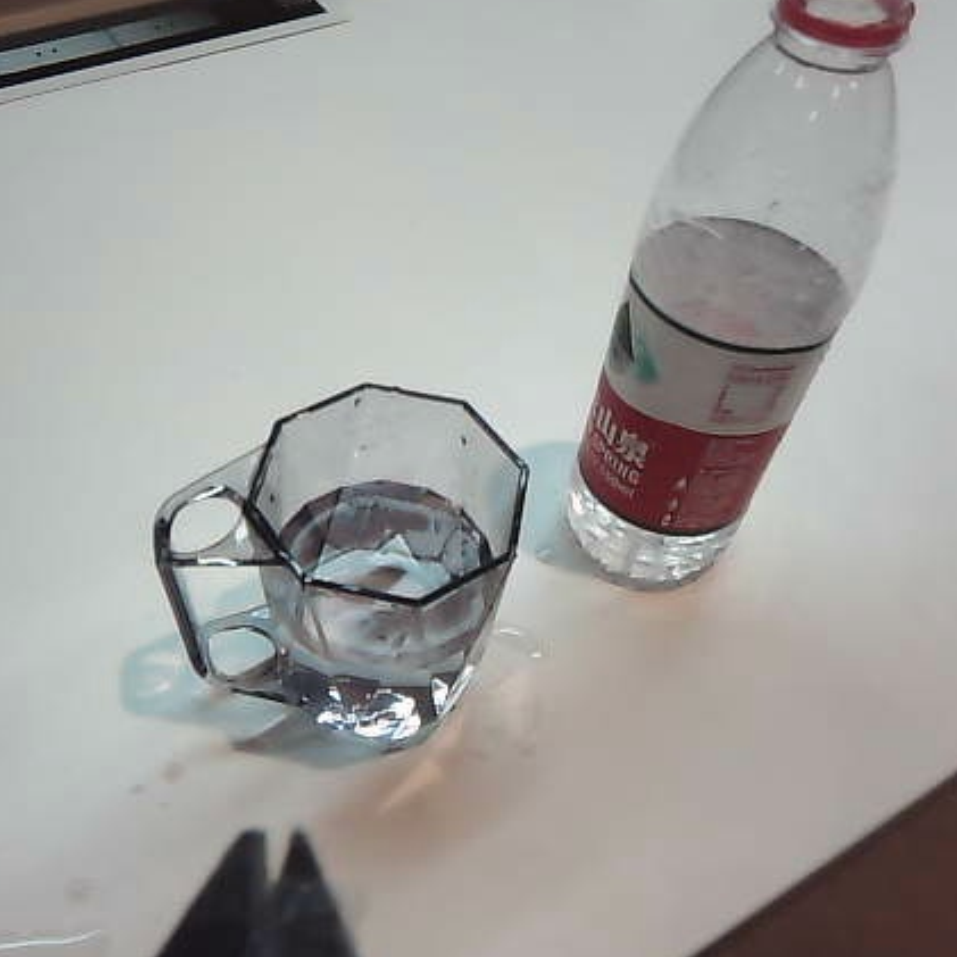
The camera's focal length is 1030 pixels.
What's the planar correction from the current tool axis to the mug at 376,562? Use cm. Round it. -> right: 1, down: 13
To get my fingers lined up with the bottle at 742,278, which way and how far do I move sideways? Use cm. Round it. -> right: 11
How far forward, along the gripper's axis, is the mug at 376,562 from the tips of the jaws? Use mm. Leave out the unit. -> 236
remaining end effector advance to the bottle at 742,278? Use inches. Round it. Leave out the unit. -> 9
